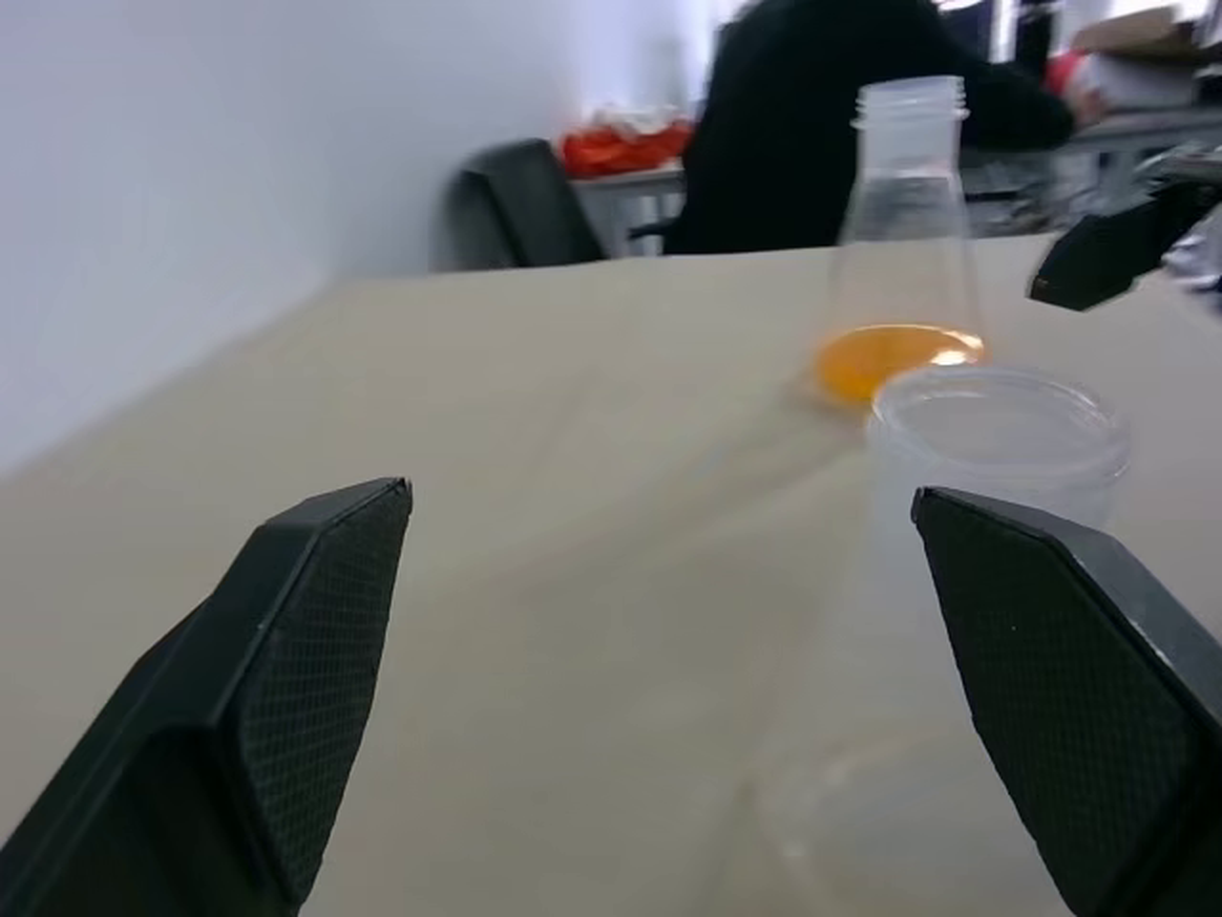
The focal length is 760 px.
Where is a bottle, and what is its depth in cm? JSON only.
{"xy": [905, 310], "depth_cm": 36.6}
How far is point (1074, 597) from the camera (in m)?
0.068
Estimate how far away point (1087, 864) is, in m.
0.065
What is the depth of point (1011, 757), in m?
0.078
